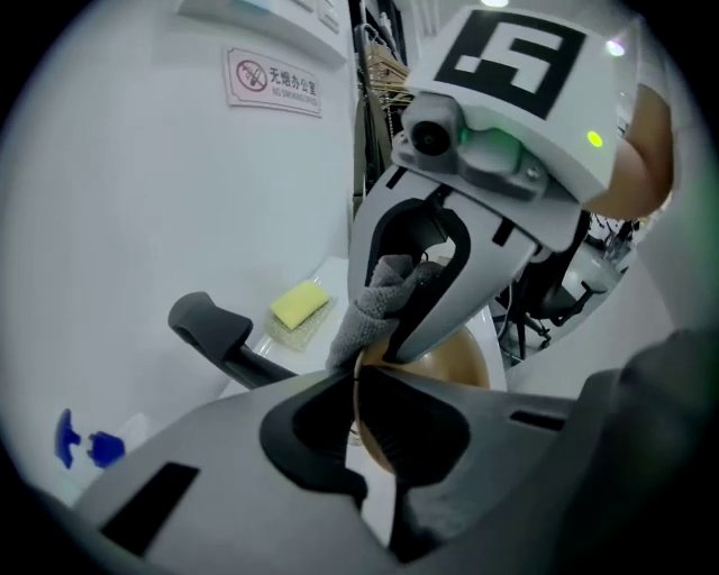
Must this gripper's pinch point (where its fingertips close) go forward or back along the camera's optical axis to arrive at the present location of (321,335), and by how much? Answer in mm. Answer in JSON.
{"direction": "forward", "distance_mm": 184}

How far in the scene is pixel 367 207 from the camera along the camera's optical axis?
11.6 centimetres

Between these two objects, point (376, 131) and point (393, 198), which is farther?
point (376, 131)

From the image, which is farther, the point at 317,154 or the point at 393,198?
the point at 317,154

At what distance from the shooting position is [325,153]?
0.358m

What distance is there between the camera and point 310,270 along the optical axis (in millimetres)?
416

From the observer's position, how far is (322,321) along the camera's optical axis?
1.020 feet

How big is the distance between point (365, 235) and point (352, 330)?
65 millimetres

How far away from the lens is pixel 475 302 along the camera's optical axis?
8.2 centimetres

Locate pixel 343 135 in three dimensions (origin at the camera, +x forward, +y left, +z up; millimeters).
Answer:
(400, 37, 440)

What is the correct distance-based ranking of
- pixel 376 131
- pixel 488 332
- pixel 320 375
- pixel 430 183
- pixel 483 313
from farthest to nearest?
pixel 376 131 → pixel 483 313 → pixel 488 332 → pixel 430 183 → pixel 320 375

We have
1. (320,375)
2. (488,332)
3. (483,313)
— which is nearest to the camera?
(320,375)

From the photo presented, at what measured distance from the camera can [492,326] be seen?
11.06 inches

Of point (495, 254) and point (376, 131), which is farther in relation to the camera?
point (376, 131)

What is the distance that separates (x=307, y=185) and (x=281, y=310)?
0.273 metres

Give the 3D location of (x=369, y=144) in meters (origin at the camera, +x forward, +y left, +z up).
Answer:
(0.434, -0.040, 0.436)

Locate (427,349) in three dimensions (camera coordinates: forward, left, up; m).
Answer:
(0.098, -0.045, -0.041)

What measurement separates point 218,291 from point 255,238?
105 mm

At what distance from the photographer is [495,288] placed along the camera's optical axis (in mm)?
76

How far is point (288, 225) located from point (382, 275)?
11.29 inches

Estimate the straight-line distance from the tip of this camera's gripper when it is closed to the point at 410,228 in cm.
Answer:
10.0

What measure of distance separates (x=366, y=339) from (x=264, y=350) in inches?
9.68

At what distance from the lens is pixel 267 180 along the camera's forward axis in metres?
0.249

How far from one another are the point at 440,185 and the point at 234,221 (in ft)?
0.882

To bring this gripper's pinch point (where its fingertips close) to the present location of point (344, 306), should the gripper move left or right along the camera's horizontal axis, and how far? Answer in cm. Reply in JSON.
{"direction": "left", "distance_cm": 3.2}

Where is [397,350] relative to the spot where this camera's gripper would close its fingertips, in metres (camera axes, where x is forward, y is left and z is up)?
(-0.006, -0.019, 0.010)

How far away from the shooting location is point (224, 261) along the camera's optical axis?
213 mm
